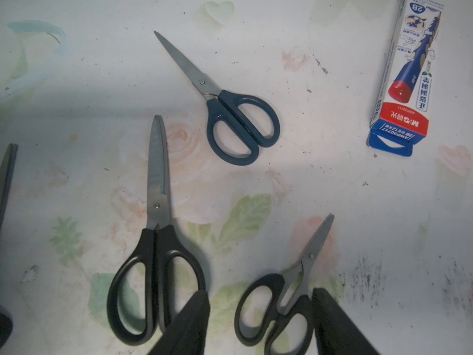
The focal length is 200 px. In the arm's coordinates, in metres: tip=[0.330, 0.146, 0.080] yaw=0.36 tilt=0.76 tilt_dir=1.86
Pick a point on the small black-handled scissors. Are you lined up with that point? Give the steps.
Small black-handled scissors: pixel (280, 312)
Where the gripper would land if it went straight down: (249, 275)
Gap right in the image ≈ 0.024 m
Gap up in the image ≈ -0.024 m
Image right, in the arm's axes = (cos(yaw), sin(yaw)) = (cos(0.36), sin(0.36)) = (0.936, 0.352)
Image up, in the arm's axes = (-sin(yaw), cos(yaw)) = (-0.352, 0.936)
Move = gap right × image right + gap up × image up = 0.024 × (0.936, 0.352) + (-0.024) × (-0.352, 0.936) = (0.031, -0.014) m
Goal = tip + move = (0.330, 0.146) + (0.031, -0.014) = (0.361, 0.132) m
Distance to move = √(0.031² + (-0.014)²) = 0.034 m
Lined up (within 0.02 m)? 0.034 ≥ 0.02, so no
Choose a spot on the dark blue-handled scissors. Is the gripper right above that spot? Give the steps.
Dark blue-handled scissors: pixel (223, 101)
Where the gripper would land if it went straight down: (249, 275)
Gap right in the image ≈ -0.026 m
Gap up in the image ≈ 0.146 m
Image right, in the arm's axes = (cos(yaw), sin(yaw)) = (cos(0.36), sin(0.36)) = (0.936, 0.352)
Image up, in the arm's axes = (-sin(yaw), cos(yaw)) = (-0.352, 0.936)
Move = gap right × image right + gap up × image up = -0.026 × (0.936, 0.352) + 0.146 × (-0.352, 0.936) = (-0.076, 0.128) m
Goal = tip + move = (0.330, 0.146) + (-0.076, 0.128) = (0.254, 0.274) m
Distance to move = √((-0.076)² + 0.128²) = 0.149 m
Lined up (within 0.02 m)? 0.149 ≥ 0.02, so no
